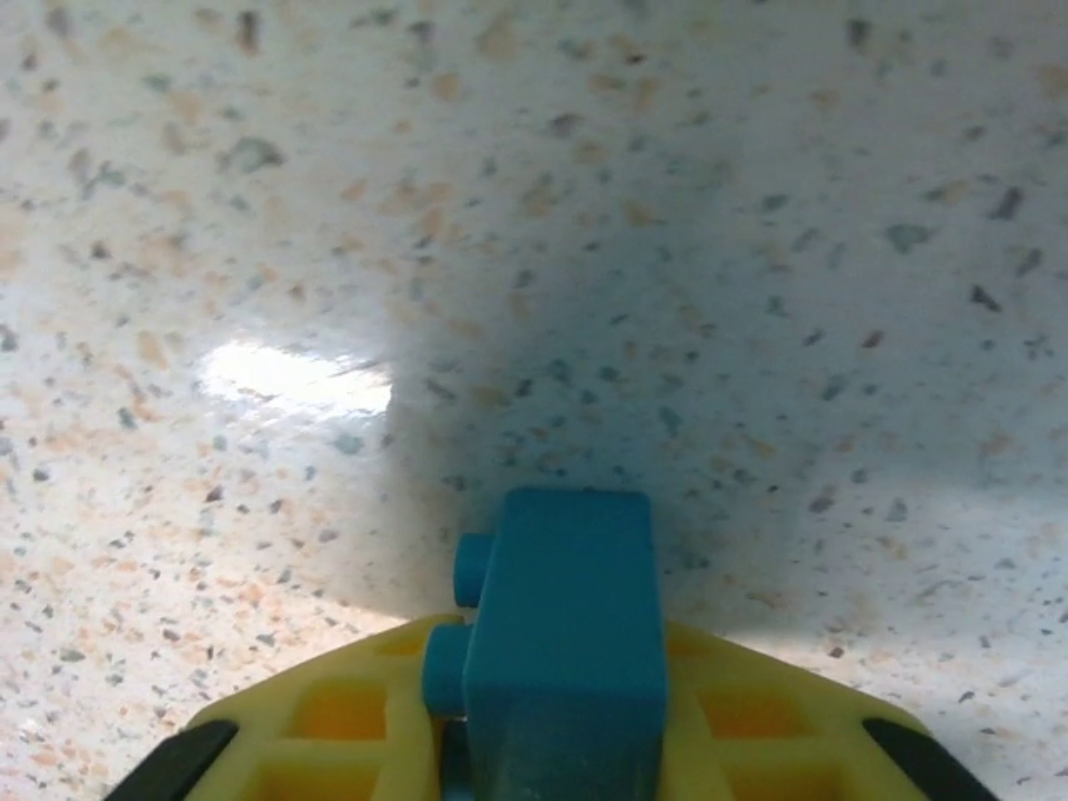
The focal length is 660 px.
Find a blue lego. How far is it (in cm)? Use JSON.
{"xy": [554, 676], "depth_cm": 6.1}
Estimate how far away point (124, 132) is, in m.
0.071
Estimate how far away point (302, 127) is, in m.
0.069
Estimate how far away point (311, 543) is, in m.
0.095
